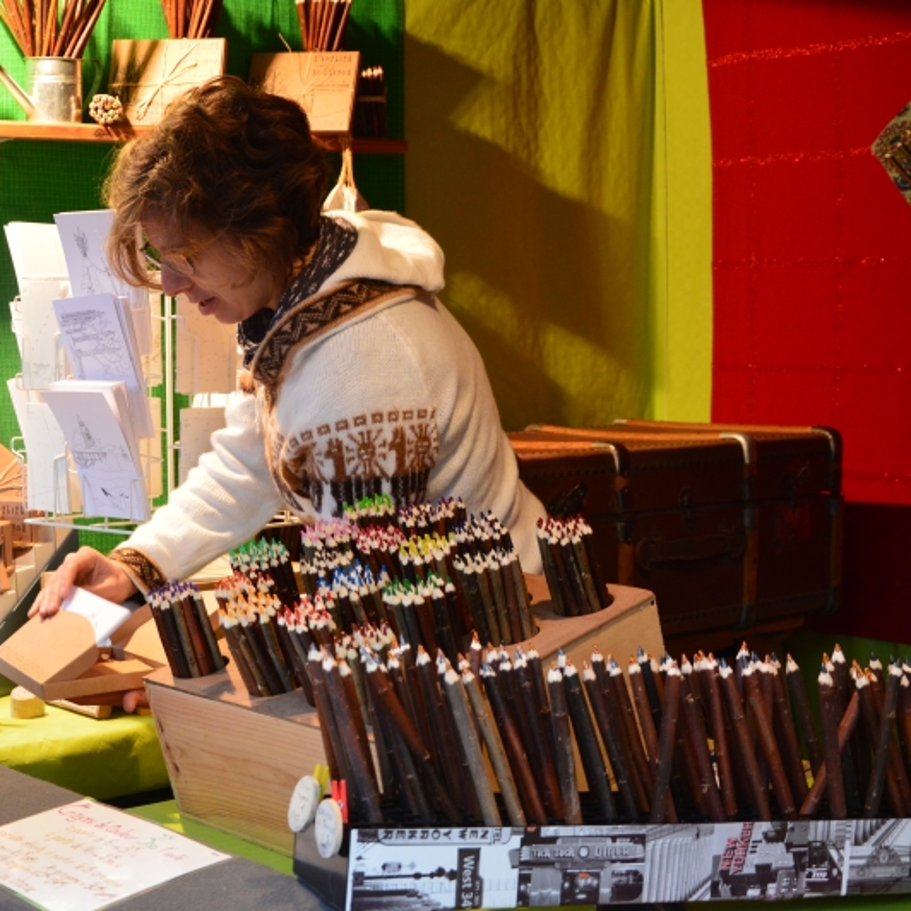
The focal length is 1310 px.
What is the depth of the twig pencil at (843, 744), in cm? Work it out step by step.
Edges: (858, 696), (806, 815)
Actual size across the line of sight ≈ 12.0 cm
Size in the image = √((858 − 806)² + (815 − 696)²) = 130 px
Depth = focal length × actual size ÷ size in the image = 1310 × 12.0 ÷ 130 = 120.9 cm
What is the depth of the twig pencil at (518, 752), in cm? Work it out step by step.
Edges: (487, 661), (541, 824)
Actual size across the line of sight ≈ 15.2 cm
Size in the image = √((541 − 487)² + (824 − 661)²) = 172 px
Depth = focal length × actual size ÷ size in the image = 1310 × 15.2 ÷ 172 = 115.8 cm
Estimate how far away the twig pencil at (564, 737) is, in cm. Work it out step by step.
Edges: (555, 668), (572, 824)
Actual size across the line of sight ≈ 13.9 cm
Size in the image = √((572 − 555)² + (824 − 668)²) = 157 px
Depth = focal length × actual size ÷ size in the image = 1310 × 13.9 ÷ 157 = 116.0 cm
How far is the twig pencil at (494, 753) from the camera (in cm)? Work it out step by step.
Edges: (467, 666), (521, 826)
Actual size across the line of sight ≈ 14.8 cm
Size in the image = √((521 − 467)² + (826 − 666)²) = 169 px
Depth = focal length × actual size ÷ size in the image = 1310 × 14.8 ÷ 169 = 114.7 cm
